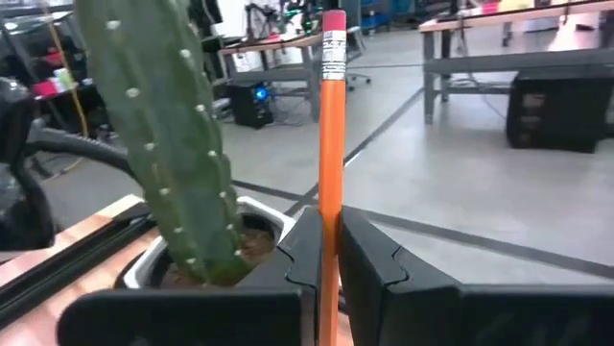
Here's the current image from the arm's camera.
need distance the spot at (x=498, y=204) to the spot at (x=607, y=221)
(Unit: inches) Roughly 17.4 inches in a straight line.
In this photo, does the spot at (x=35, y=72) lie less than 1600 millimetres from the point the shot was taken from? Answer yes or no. no
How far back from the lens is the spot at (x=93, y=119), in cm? Looks like 345.0 centimetres.
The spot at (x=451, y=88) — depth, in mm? 2769 millimetres, roughly.
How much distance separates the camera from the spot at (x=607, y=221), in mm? The depth is 1455 millimetres.
